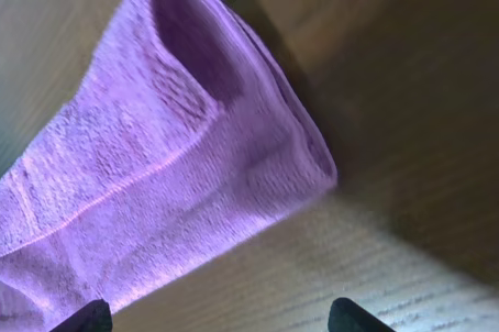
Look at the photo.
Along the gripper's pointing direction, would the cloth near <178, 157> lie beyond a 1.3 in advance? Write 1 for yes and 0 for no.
1
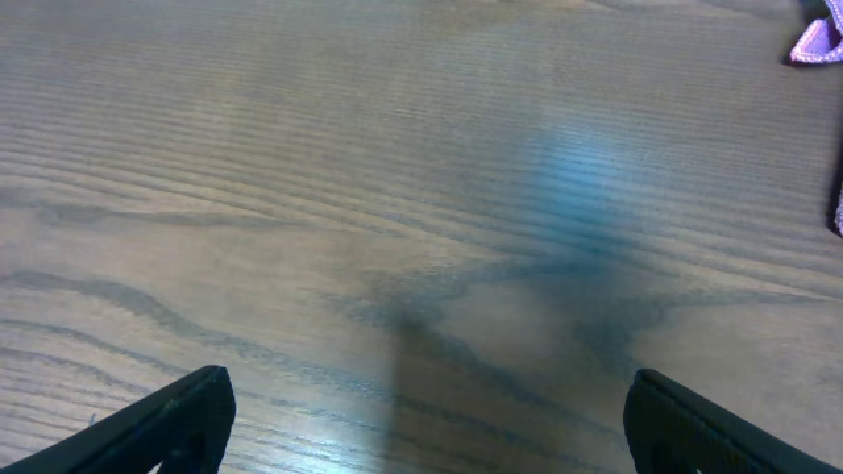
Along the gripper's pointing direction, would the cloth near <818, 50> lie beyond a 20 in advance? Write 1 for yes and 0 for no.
0
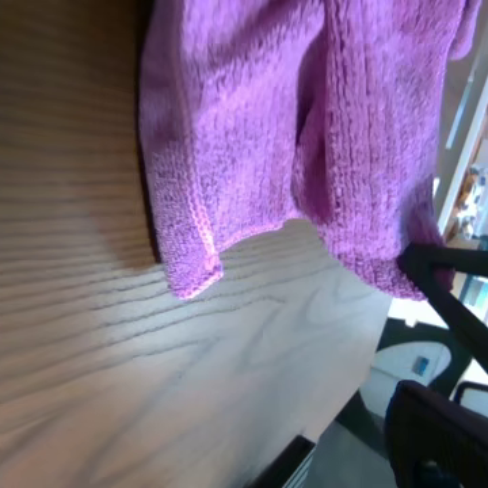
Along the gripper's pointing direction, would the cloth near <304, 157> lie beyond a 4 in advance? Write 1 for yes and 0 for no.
1
